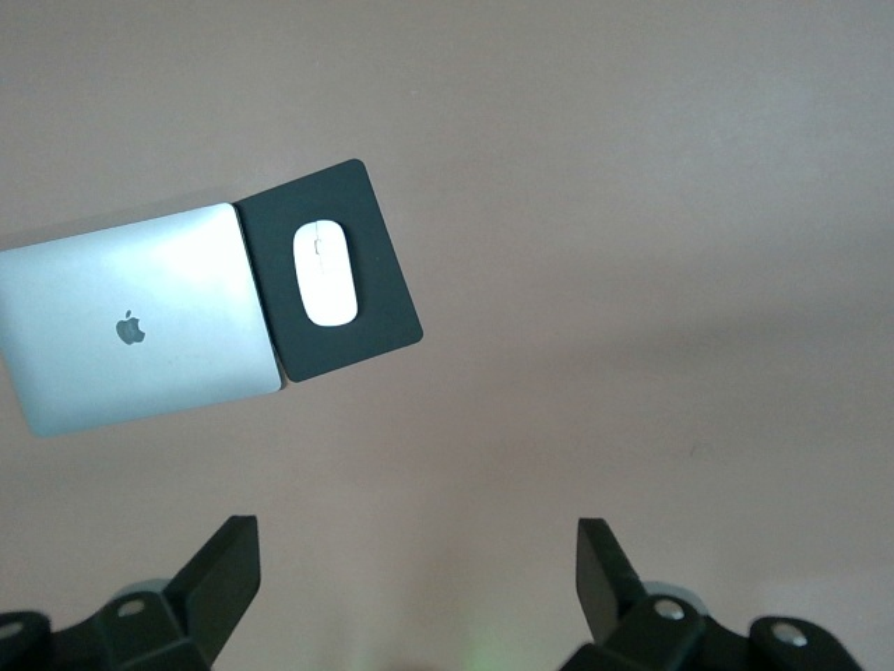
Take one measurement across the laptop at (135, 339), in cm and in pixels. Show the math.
True size ≈ 20.9 cm
Endpoints: (111, 229), (152, 414)
Size in the image = √((152 - 111)² + (414 - 229)²) = 189 px
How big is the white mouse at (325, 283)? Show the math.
True size ≈ 11.1 cm
Endpoints: (315, 222), (333, 326)
Size in the image = √((333 - 315)² + (326 - 222)²) = 106 px
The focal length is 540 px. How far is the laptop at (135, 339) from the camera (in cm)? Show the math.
Distance = focal length · true size / size in the image = 540 · 20.9 / 189 = 59.7 cm
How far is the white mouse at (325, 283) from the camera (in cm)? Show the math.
Distance = focal length · true size / size in the image = 540 · 11.1 / 106 = 56.5 cm
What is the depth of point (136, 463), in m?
0.635
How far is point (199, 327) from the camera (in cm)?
59.3
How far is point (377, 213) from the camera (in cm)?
58.1
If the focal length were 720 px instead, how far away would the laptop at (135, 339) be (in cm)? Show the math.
Distance = focal length · true size / size in the image = 720 · 20.9 / 189 = 79.6 cm
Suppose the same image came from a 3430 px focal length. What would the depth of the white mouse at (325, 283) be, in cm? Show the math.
Distance = focal length · true size / size in the image = 3430 · 11.1 / 106 = 359.2 cm
